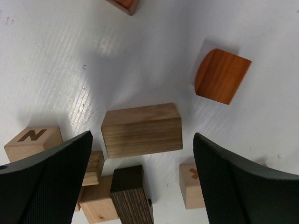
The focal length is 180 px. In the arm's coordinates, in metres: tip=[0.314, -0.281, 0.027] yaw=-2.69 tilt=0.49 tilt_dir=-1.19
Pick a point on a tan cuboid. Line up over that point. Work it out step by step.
Tan cuboid: at (141, 129)
Going straight down, the gripper lands at: (141, 134)
Error right in the image ≈ 0.000 m
Error up in the image ≈ 0.011 m
Image right, in the arm's axes = (cos(yaw), sin(yaw)) = (cos(-2.69), sin(-2.69)) = (-0.900, -0.436)
Image up, in the arm's axes = (-sin(yaw), cos(yaw)) = (0.436, -0.900)
Move = error right × image right + error up × image up = 0.000 × (-0.900, -0.436) + 0.011 × (0.436, -0.900) = (0.005, -0.010) m
Target = tip + move = (0.314, -0.281) + (0.005, -0.010) = (0.319, -0.291) m
Distance to move = √(0.005² + (-0.010)²) = 0.011 m
Already lined up (within 0.02 m)? 0.011 < 0.02, so yes
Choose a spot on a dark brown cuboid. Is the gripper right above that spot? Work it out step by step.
Dark brown cuboid: at (131, 193)
Going straight down, the gripper lands at: (141, 134)
Error right in the image ≈ -0.010 m
Error up in the image ≈ -0.053 m
Image right, in the arm's axes = (cos(yaw), sin(yaw)) = (cos(-2.69), sin(-2.69)) = (-0.900, -0.436)
Image up, in the arm's axes = (-sin(yaw), cos(yaw)) = (0.436, -0.900)
Move = error right × image right + error up × image up = -0.010 × (-0.900, -0.436) + (-0.053) × (0.436, -0.900) = (-0.014, 0.052) m
Target = tip + move = (0.314, -0.281) + (-0.014, 0.052) = (0.300, -0.229) m
Distance to move = √((-0.014)² + 0.052²) = 0.054 m
Lined up (within 0.02 m)? 0.054 ≥ 0.02, so no
